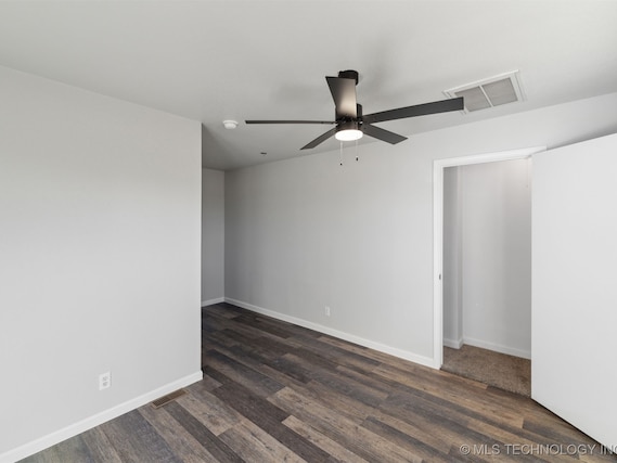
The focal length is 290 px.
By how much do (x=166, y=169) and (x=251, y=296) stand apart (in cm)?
315

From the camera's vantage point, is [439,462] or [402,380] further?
[402,380]

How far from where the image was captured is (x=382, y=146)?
3.51m

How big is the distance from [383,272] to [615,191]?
2.12 metres

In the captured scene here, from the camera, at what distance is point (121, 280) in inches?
95.7

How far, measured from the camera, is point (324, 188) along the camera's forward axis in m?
4.14

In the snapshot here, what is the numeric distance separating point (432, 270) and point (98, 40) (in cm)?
327

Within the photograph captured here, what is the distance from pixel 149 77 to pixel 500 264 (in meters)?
4.08

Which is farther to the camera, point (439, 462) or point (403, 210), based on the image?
point (403, 210)

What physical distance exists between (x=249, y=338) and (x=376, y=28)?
12.2 ft

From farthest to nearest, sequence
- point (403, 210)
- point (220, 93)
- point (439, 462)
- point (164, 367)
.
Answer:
point (403, 210), point (164, 367), point (220, 93), point (439, 462)

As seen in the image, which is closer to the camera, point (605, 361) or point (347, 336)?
point (605, 361)

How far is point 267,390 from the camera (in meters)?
2.76

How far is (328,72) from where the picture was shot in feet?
6.31

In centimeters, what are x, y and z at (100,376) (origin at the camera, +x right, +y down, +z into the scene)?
(-163, 114, 232)

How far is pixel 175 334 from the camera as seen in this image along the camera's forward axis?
109 inches

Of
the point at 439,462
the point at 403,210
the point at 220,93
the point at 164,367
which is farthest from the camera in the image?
the point at 403,210

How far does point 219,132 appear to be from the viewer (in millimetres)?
3268

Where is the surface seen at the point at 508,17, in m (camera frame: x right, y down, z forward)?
(0.98, -1.05, 1.44)

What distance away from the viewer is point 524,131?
262 cm

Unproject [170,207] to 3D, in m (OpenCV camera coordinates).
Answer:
(-1.26, -0.22, 2.72)

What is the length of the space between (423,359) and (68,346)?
3266 millimetres

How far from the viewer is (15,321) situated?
1.96 metres
